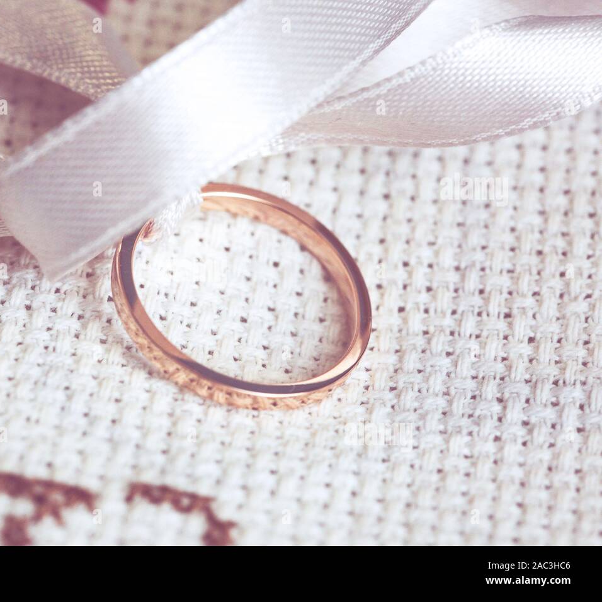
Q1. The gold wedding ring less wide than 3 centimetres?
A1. yes

